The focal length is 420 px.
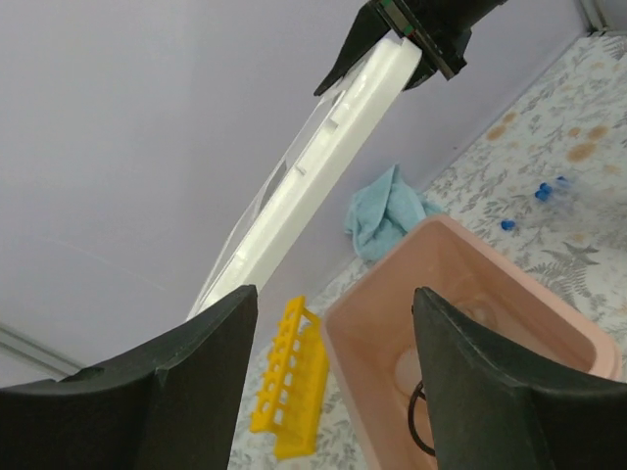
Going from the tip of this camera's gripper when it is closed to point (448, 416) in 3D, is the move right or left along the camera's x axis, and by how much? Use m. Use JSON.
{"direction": "right", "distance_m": 0.024}

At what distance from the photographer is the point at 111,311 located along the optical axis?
0.808 m

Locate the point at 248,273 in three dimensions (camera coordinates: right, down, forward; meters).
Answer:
(-0.031, 0.018, 0.203)

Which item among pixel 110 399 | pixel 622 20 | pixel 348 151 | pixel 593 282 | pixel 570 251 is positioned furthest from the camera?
pixel 622 20

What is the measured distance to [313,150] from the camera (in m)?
0.197

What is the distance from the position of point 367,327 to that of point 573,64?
627 millimetres

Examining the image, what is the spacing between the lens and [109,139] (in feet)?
2.295

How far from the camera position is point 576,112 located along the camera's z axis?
656 millimetres

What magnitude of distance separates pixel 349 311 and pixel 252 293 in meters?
0.413

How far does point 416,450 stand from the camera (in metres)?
0.432

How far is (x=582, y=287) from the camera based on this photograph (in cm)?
46.6

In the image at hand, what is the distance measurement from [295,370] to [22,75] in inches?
23.82

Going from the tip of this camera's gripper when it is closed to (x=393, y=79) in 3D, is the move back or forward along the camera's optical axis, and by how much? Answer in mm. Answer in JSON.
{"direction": "forward", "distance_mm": 40}

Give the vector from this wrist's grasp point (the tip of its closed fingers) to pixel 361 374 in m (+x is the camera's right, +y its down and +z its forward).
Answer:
(0.048, 0.143, 0.338)

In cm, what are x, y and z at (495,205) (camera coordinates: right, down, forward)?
(29.3, -4.8, 65.8)

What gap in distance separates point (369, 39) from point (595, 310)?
0.379 metres

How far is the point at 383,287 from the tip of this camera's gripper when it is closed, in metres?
0.397

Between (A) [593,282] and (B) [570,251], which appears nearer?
(A) [593,282]

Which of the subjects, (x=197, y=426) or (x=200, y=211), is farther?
(x=200, y=211)

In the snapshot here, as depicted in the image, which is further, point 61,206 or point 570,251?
point 61,206

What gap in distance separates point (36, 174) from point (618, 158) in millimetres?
866

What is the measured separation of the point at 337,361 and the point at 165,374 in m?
0.412

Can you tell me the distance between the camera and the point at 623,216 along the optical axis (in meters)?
0.484

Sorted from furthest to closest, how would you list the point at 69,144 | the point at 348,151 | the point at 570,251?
the point at 69,144 > the point at 570,251 > the point at 348,151

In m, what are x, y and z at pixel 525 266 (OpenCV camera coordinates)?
(0.283, 0.042, 0.541)

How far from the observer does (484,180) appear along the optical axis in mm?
718

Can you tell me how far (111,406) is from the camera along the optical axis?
2.17 inches
